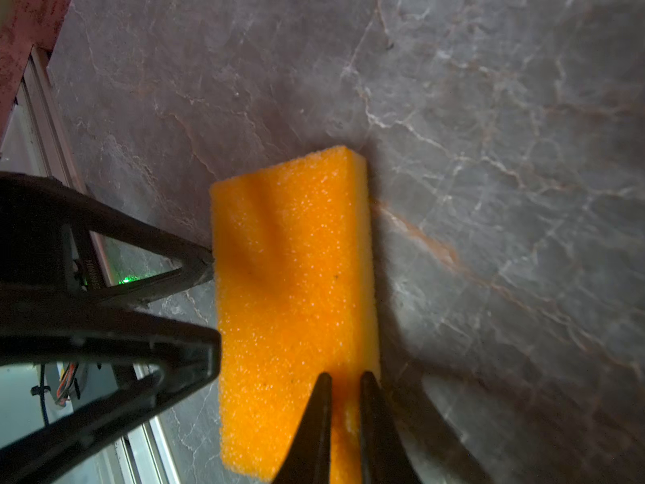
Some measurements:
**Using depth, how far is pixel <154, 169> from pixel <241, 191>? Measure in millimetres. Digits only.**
113

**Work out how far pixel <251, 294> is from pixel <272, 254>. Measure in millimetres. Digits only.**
19

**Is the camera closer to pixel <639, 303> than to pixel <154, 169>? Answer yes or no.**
Yes

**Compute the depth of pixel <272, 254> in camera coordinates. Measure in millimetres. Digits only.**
109

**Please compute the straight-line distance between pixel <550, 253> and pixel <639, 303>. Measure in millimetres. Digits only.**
23

